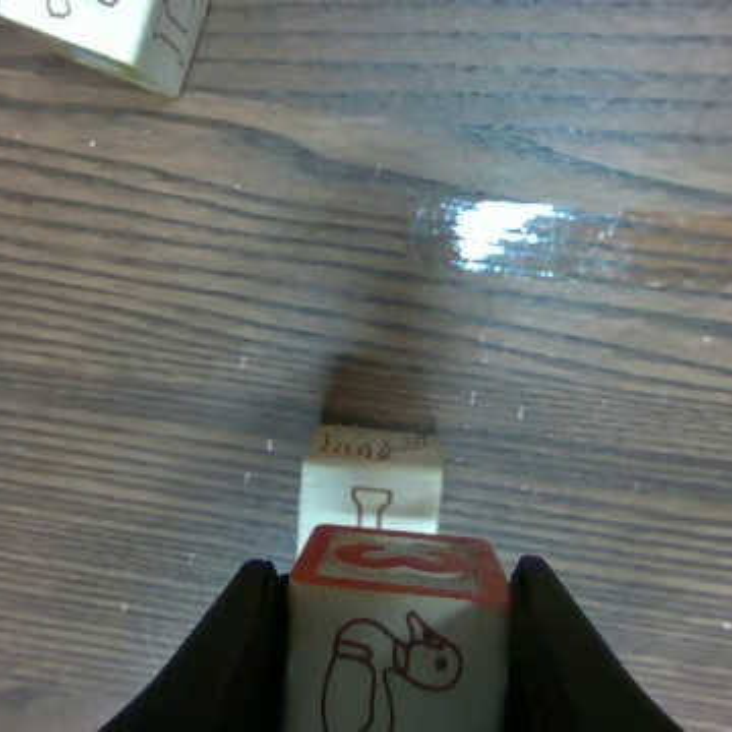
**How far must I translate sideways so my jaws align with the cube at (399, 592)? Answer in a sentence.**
The horizontal offset in the image from the tool tip to the cube at (399, 592) is 4 millimetres right.

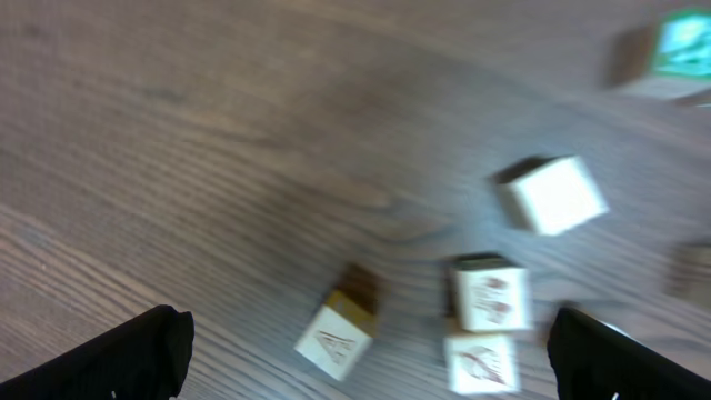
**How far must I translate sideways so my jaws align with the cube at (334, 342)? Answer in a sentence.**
The horizontal offset in the image from the tool tip to the cube at (334, 342) is 11 millimetres left.

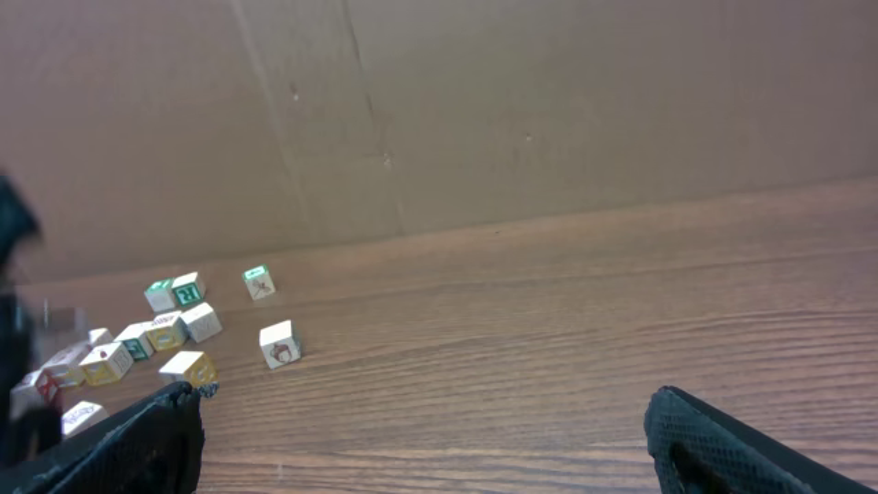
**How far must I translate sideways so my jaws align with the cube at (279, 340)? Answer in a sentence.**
The horizontal offset in the image from the tool tip to the cube at (279, 340) is 148 millimetres left.

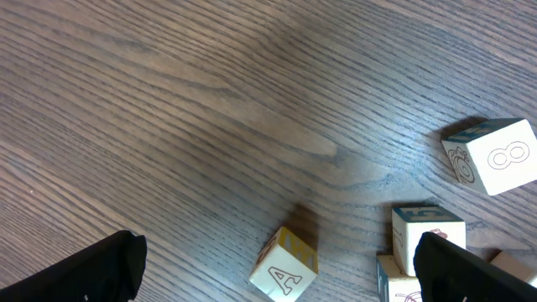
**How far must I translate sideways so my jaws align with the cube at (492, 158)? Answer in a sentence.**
The horizontal offset in the image from the tool tip to the cube at (492, 158) is 114 millimetres right.

